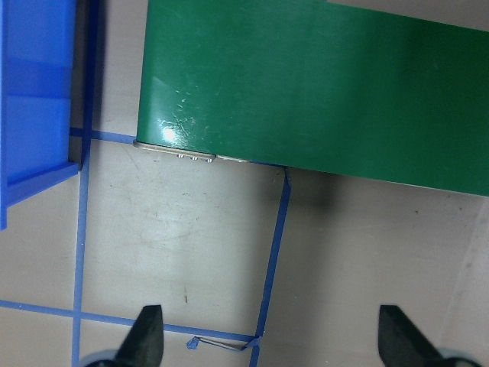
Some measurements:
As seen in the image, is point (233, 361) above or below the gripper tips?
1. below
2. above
1
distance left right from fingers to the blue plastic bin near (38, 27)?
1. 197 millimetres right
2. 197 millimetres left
2
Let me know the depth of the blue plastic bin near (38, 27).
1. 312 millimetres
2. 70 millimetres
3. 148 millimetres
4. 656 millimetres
1
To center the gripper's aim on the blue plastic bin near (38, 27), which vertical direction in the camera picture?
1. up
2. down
1
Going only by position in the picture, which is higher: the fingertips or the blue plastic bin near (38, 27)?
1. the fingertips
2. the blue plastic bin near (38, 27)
2
